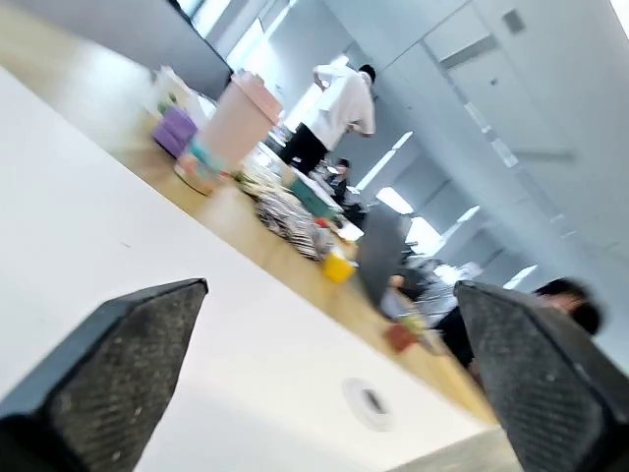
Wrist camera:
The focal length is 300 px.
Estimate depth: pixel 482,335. ~8.2 centimetres.
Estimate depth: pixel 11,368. ~13.6 centimetres.
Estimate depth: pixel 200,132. ~45.3 centimetres.
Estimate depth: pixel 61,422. ~4.5 centimetres.
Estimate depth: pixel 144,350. ~6.6 centimetres.
